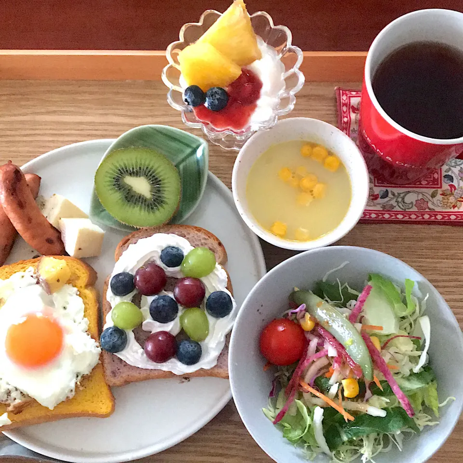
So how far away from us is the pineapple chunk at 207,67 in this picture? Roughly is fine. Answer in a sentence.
The pineapple chunk at 207,67 lies at roughly 44 centimetres from the camera.
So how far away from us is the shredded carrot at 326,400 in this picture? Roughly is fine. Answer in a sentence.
The shredded carrot at 326,400 lies at roughly 40 centimetres from the camera.
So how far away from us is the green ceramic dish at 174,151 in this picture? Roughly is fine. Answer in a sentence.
The green ceramic dish at 174,151 lies at roughly 48 centimetres from the camera.
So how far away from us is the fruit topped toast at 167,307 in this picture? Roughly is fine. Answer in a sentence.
The fruit topped toast at 167,307 lies at roughly 44 centimetres from the camera.
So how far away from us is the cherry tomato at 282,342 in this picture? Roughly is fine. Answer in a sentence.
The cherry tomato at 282,342 lies at roughly 41 centimetres from the camera.
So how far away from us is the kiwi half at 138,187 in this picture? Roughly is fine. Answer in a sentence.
The kiwi half at 138,187 lies at roughly 47 centimetres from the camera.
